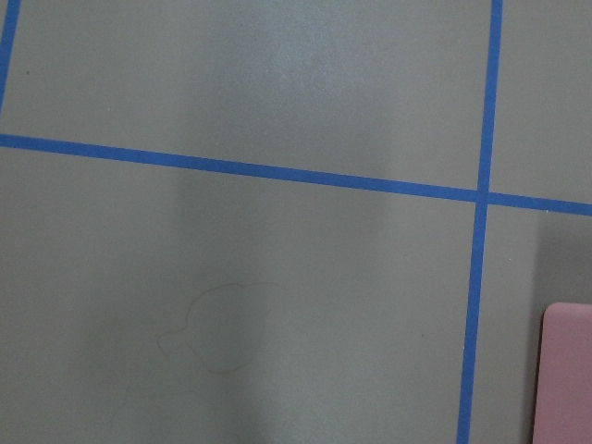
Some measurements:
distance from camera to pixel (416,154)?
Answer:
approximately 0.353 metres
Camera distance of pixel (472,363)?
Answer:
approximately 0.343 metres
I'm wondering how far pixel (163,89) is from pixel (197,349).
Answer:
approximately 0.208 metres
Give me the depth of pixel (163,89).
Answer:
approximately 0.345 metres
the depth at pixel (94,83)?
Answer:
approximately 0.342 metres
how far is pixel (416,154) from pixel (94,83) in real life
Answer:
approximately 0.267 metres
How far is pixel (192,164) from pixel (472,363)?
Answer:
approximately 0.275 metres
